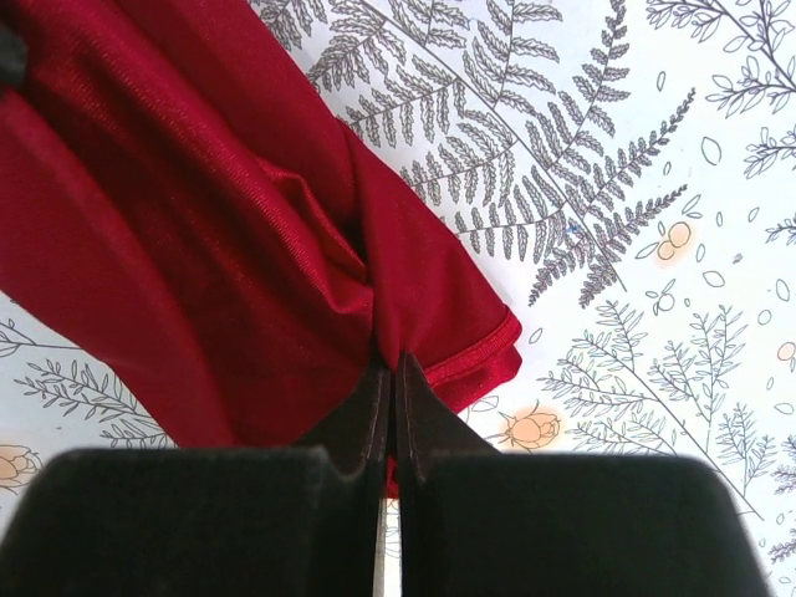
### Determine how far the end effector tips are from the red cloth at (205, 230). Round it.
7 centimetres in a straight line.

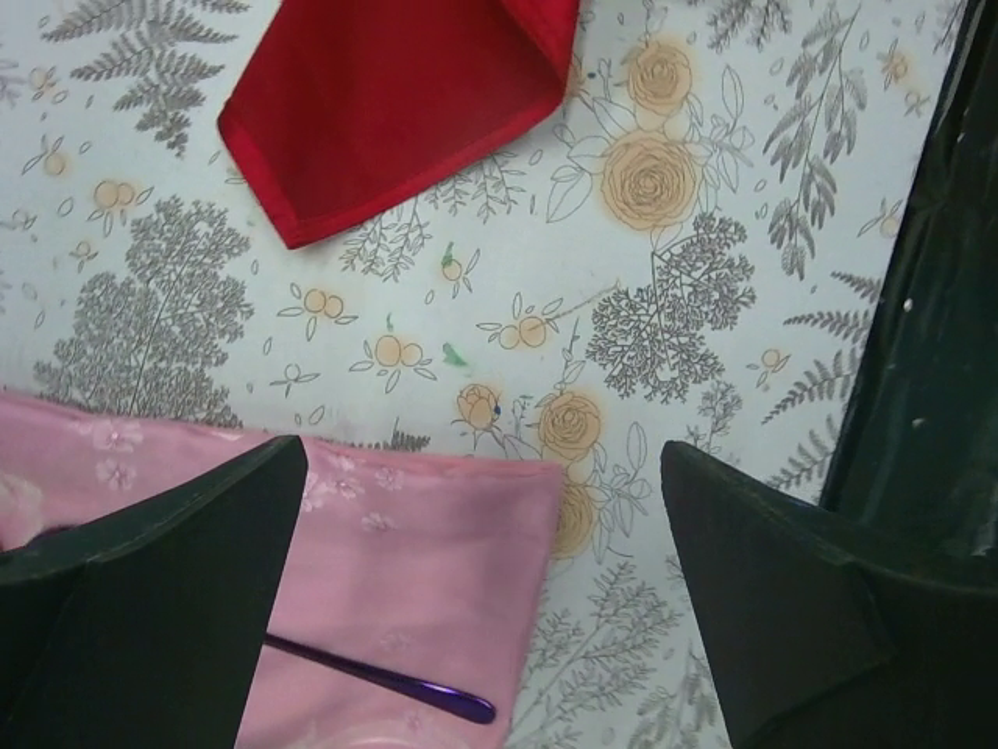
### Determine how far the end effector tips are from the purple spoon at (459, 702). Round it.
17 centimetres in a straight line.

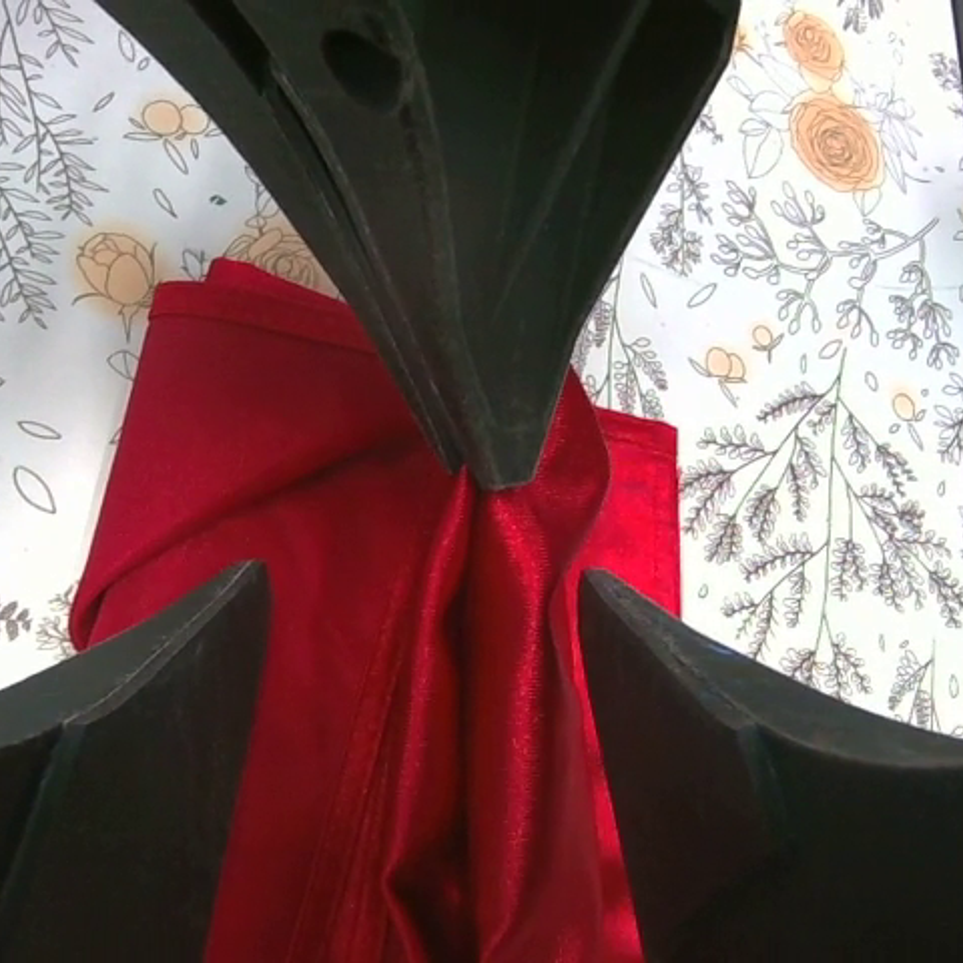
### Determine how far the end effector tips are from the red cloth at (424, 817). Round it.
4 centimetres in a straight line.

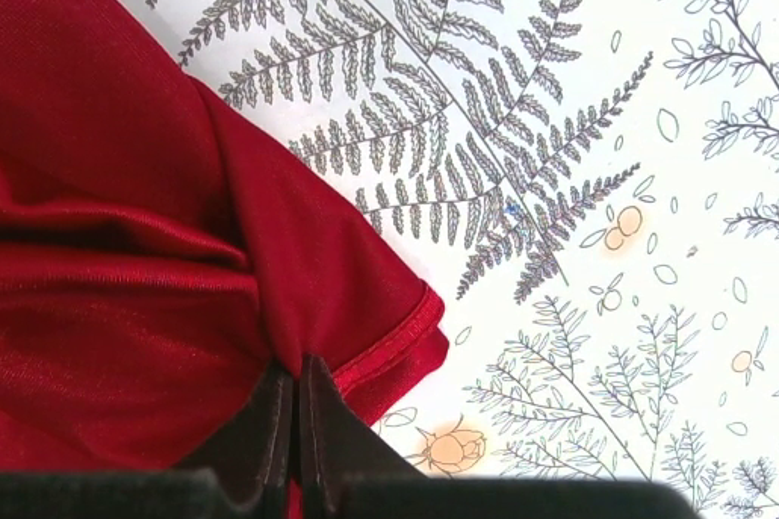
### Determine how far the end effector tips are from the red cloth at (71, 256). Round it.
6 centimetres in a straight line.

